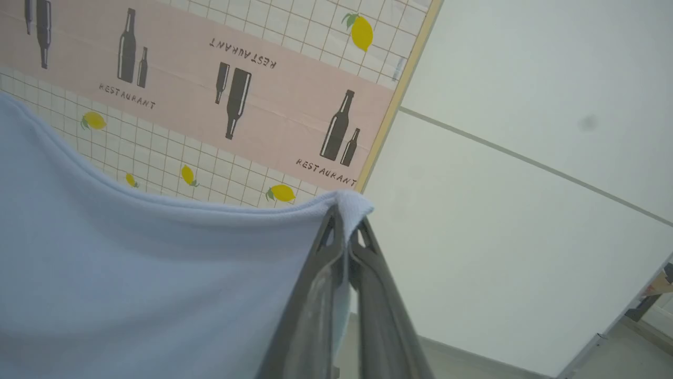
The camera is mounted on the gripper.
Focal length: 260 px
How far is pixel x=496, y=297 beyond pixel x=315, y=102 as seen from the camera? 329 millimetres
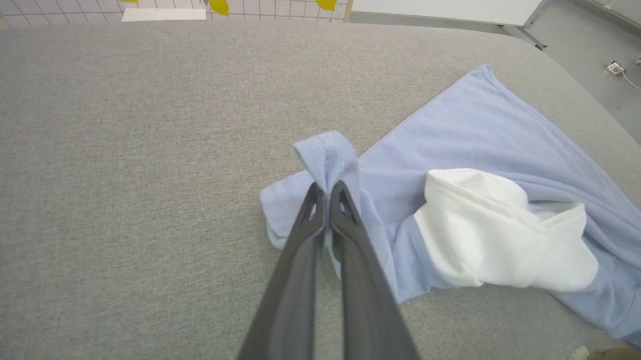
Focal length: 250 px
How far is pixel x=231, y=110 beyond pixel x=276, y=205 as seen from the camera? 56 millimetres
